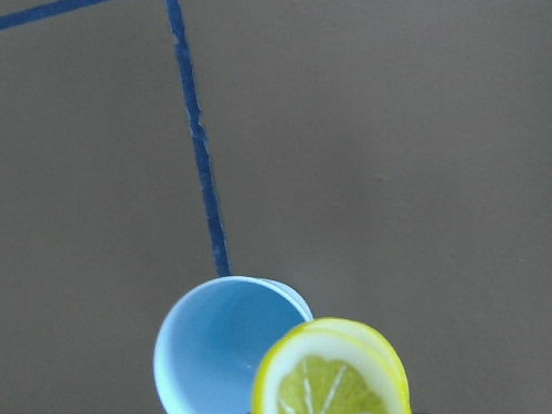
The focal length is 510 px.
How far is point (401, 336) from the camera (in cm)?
30.2
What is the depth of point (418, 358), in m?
0.299
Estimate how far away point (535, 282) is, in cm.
29.6
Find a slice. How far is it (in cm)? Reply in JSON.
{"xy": [321, 382], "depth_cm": 13.0}
